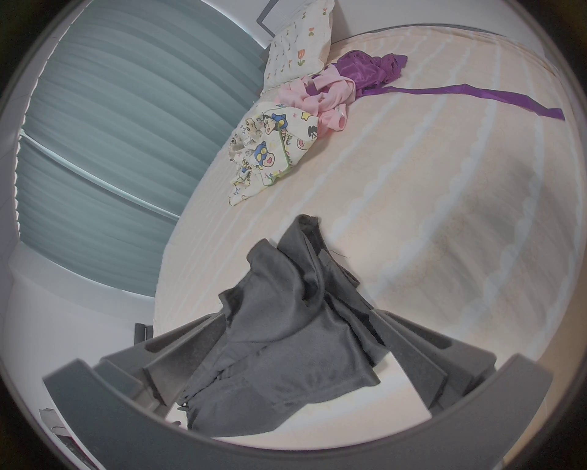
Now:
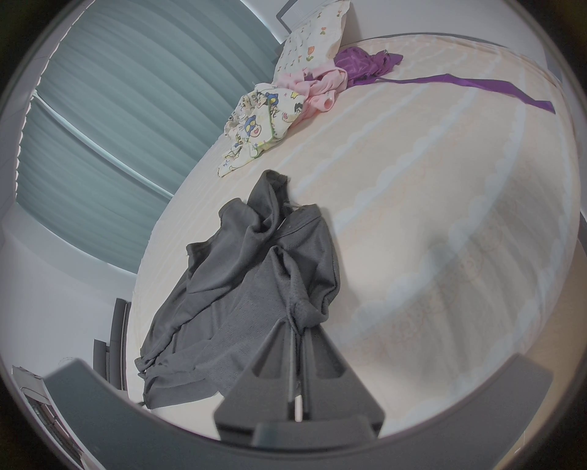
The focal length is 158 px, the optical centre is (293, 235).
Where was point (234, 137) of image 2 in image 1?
[241, 162]
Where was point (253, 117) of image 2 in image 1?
[263, 143]
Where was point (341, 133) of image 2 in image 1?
[368, 163]
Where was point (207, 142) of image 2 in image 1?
[205, 159]
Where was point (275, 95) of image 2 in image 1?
[283, 117]
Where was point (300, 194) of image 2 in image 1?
[338, 240]
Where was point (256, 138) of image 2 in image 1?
[271, 168]
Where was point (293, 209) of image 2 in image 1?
[332, 257]
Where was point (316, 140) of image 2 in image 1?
[340, 171]
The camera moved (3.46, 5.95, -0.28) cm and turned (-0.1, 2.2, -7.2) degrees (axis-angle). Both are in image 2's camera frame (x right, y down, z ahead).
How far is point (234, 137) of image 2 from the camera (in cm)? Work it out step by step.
In image 1: (241, 162)
Lens distortion: too large to triangulate
Estimated depth ≈ 36.2 cm
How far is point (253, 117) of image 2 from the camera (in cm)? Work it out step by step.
In image 1: (263, 143)
Lens distortion: too large to triangulate
Estimated depth ≈ 26.5 cm
